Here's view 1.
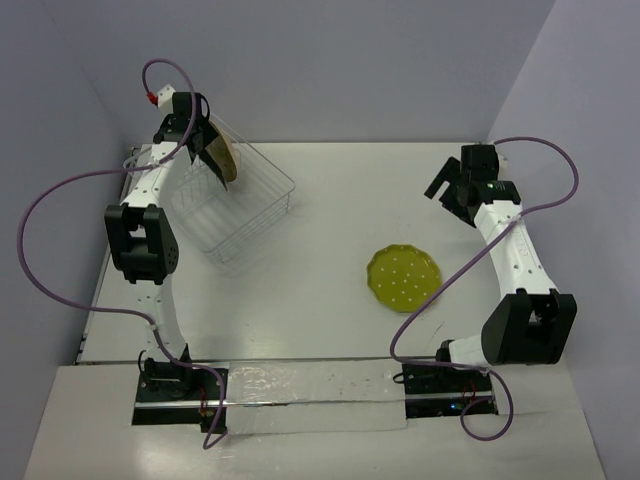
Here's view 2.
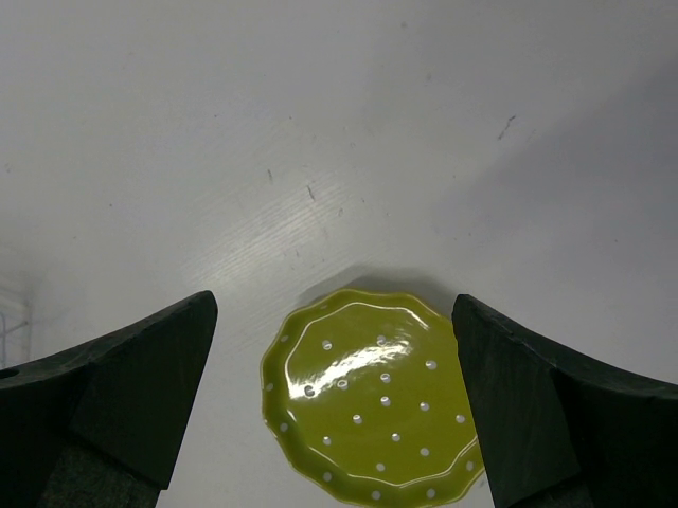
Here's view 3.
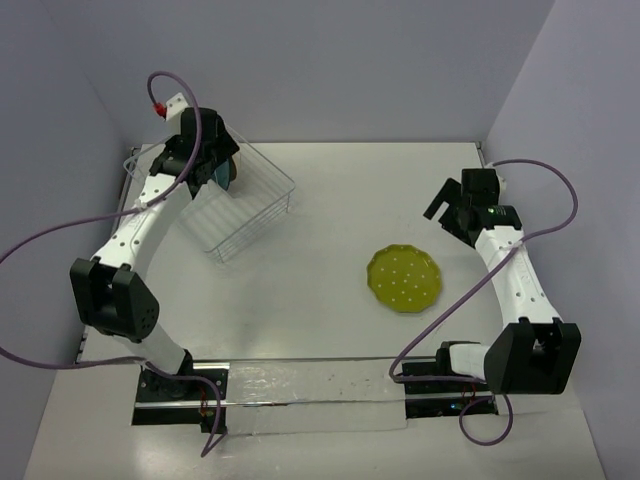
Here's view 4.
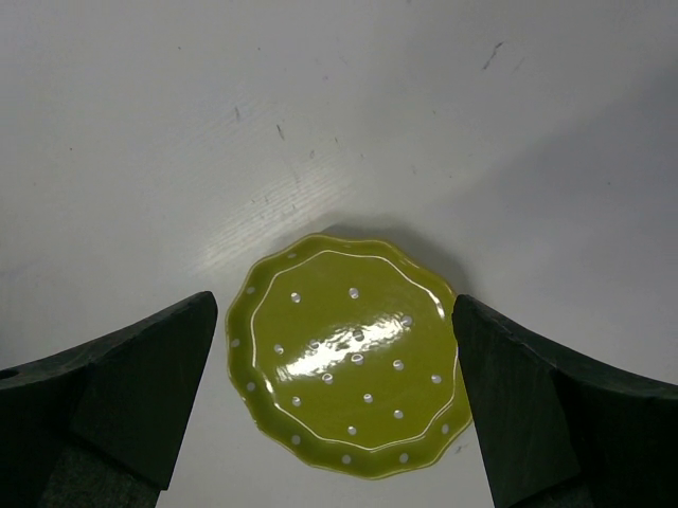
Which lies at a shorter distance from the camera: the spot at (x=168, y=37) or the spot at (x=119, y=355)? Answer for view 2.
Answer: spot at (x=119, y=355)
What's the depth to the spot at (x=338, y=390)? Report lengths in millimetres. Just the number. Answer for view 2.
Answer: 351
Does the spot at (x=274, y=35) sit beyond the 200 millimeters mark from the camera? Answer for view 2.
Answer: Yes
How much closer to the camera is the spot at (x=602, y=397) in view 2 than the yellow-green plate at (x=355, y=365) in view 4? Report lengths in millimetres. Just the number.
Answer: 260
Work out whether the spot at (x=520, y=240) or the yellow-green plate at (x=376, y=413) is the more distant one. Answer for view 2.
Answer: yellow-green plate at (x=376, y=413)
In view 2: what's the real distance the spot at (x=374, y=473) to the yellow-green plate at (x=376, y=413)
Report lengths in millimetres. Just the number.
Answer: 58
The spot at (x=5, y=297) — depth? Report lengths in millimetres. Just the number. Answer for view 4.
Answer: 413
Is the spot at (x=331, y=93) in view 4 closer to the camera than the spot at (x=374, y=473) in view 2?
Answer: Yes
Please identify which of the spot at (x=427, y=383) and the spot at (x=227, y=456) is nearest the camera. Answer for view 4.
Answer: spot at (x=427, y=383)
